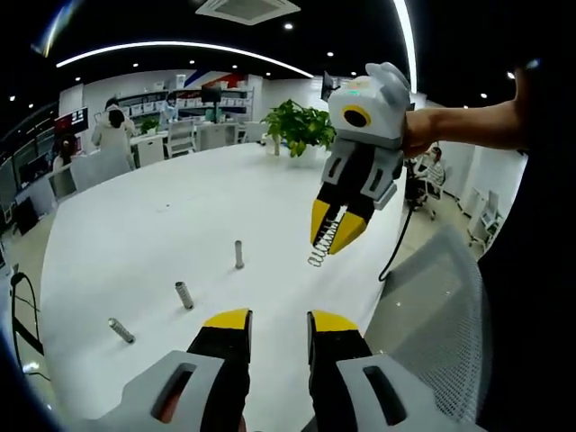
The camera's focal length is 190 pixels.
Operator: Does the spot at pixel <160, 154> appear closer to the camera than the spot at pixel <201, 274> in this picture?
Robot: No
Operator: Does the spot at pixel <227, 113> appear closer to the camera than the spot at pixel <224, 189> in this picture?
Robot: No
Operator: Does the spot at pixel <304, 76> appear closer to the camera than the spot at pixel <424, 229> in this picture?
Robot: No
